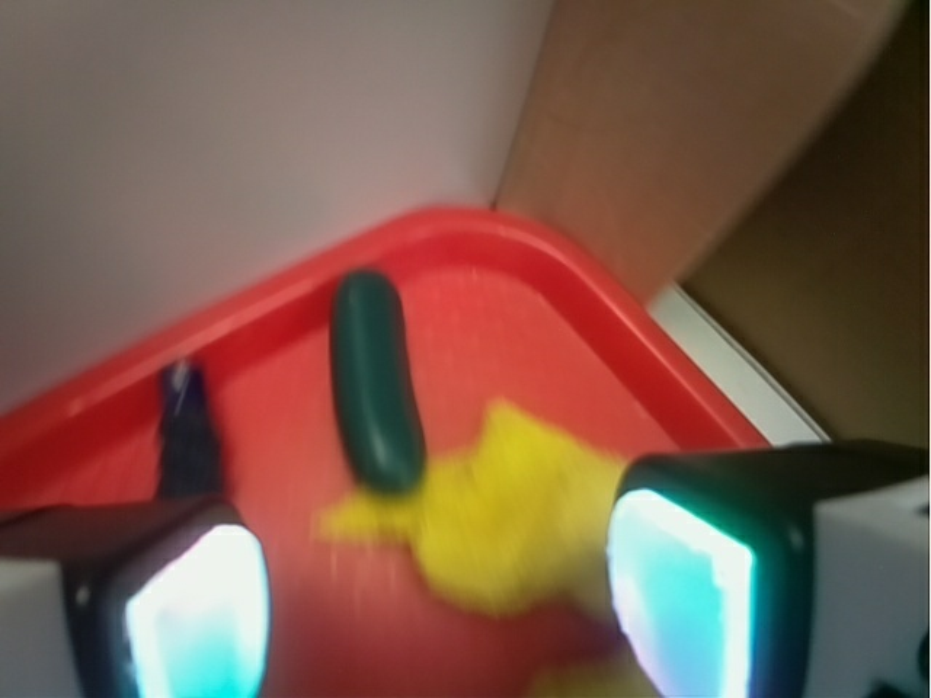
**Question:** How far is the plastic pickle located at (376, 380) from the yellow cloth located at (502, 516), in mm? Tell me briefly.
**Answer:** Best guess: 51 mm.

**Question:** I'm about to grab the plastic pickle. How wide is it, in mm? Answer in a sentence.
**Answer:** I'd put it at 23 mm.

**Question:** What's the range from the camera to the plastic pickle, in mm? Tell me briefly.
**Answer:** Approximately 136 mm.

